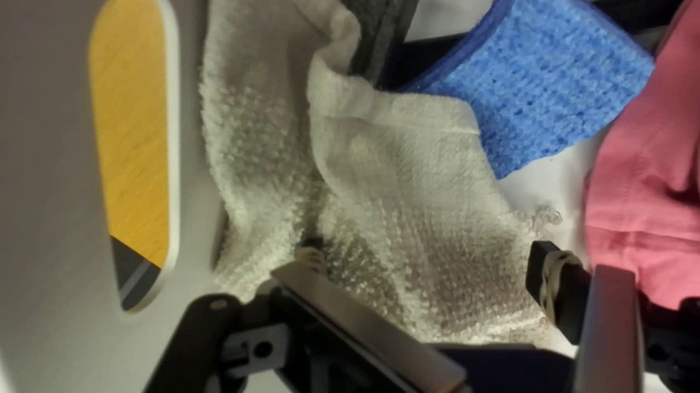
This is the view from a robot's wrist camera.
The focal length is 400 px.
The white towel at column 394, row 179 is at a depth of 160 mm.
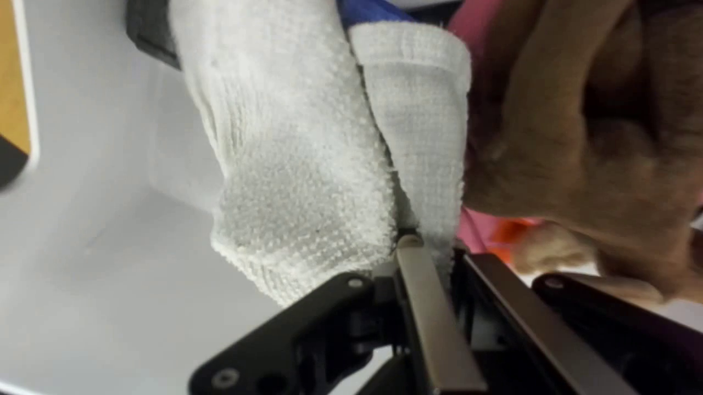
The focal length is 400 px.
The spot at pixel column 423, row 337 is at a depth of 88 mm.
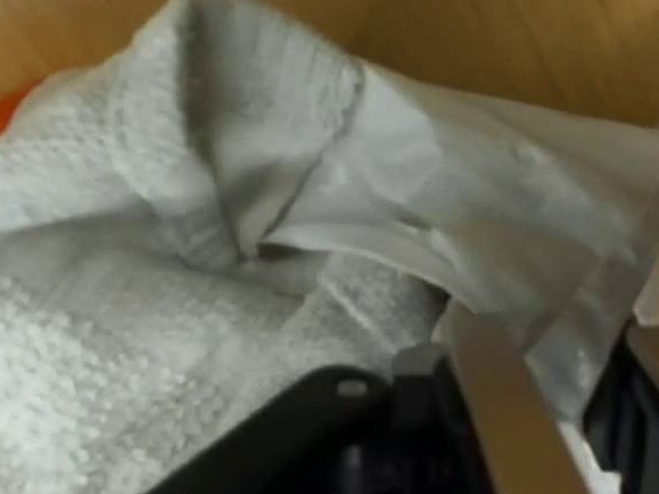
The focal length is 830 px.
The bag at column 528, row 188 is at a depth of 140 mm.
